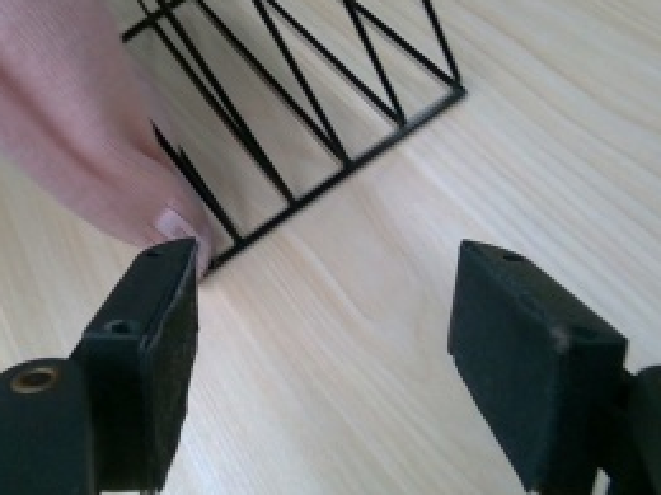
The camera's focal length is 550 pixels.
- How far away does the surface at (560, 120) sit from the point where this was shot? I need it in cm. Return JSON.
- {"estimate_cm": 24.8}
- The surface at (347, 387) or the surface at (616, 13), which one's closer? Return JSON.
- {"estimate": "surface at (347, 387)"}
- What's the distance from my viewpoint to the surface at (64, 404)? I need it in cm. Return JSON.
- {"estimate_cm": 6.0}
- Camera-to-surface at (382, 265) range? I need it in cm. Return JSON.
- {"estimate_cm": 23.7}
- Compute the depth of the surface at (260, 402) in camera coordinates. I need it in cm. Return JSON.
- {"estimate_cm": 22.3}
